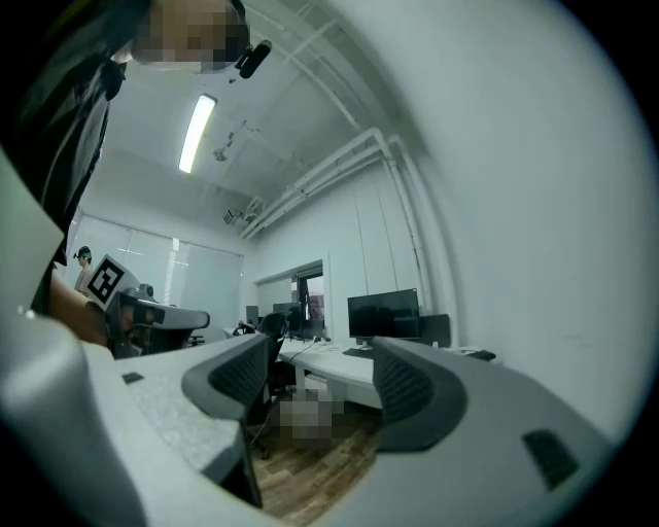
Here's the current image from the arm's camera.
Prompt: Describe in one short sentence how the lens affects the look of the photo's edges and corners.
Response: The wide fisheye view is curved and distorted, with dark corners.

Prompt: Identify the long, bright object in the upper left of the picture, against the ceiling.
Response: It is a lit ceiling light.

Prompt: Who's closer to the camera, point (306, 356) or point (196, 213)?
Response: Point (306, 356)

Prompt: Which has the lower depth value, point (239, 134) or point (188, 238)?
Response: Point (239, 134)

Prompt: The spot near (332, 367) further away than point (212, 284)? (Y/N)
Response: N

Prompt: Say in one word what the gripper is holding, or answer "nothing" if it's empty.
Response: Nothing

